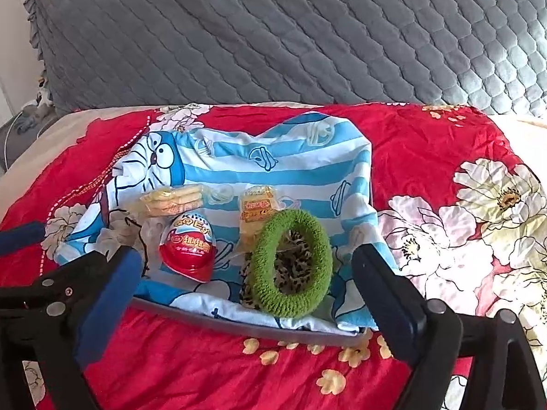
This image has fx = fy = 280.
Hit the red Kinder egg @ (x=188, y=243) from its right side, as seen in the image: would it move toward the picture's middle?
No.
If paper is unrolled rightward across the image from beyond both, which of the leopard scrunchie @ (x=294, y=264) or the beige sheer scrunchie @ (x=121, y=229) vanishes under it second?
The leopard scrunchie.
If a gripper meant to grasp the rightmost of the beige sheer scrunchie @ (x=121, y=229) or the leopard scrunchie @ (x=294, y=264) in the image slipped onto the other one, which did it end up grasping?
The beige sheer scrunchie.
